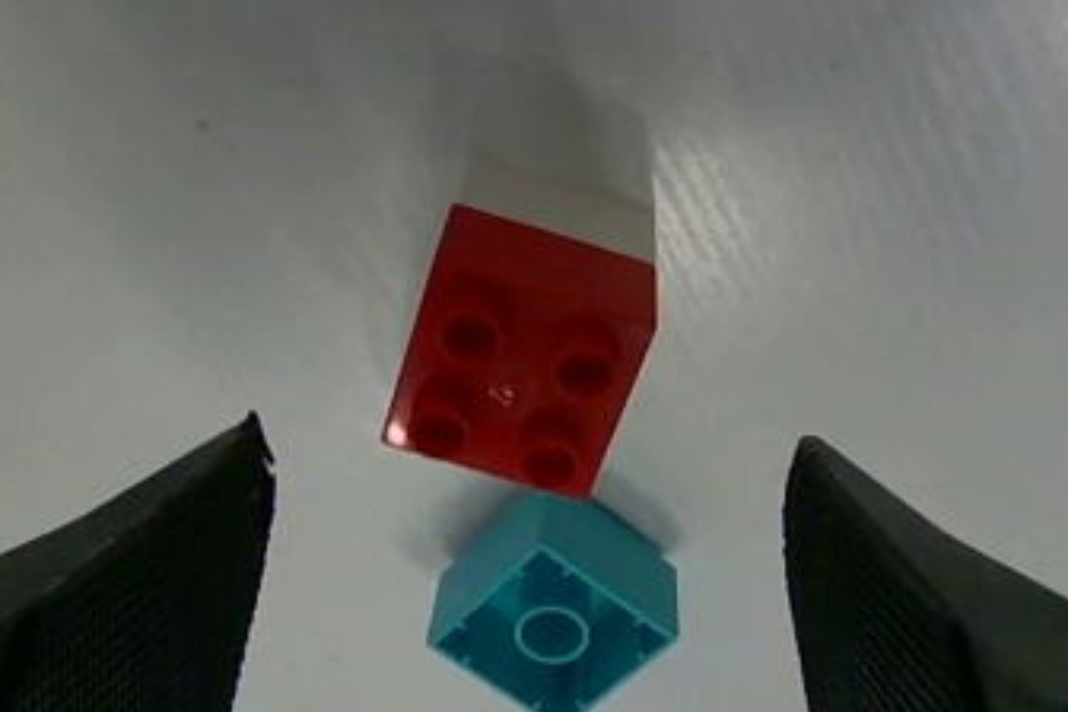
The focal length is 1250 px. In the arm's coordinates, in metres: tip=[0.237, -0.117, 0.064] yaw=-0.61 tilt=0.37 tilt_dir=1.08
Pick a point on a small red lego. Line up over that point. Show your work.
Small red lego: pixel (535, 322)
Going straight down, the gripper lands at: (539, 346)
Gap right in the image ≈ 0.000 m
Gap up in the image ≈ 0.004 m
Image right, in the arm's axes = (cos(yaw), sin(yaw)) = (cos(-0.61), sin(-0.61)) = (0.820, -0.573)
Image up, in the arm's axes = (-sin(yaw), cos(yaw)) = (0.573, 0.820)
Move = gap right × image right + gap up × image up = 0.000 × (0.820, -0.573) + 0.004 × (0.573, 0.820) = (0.002, 0.003) m
New position = tip + move = (0.237, -0.117) + (0.002, 0.003) = (0.239, -0.114) m
Distance to move = √(0.002² + 0.003²) = 0.004 m
Already lined up (within 0.02 m)? 0.004 < 0.02, so yes
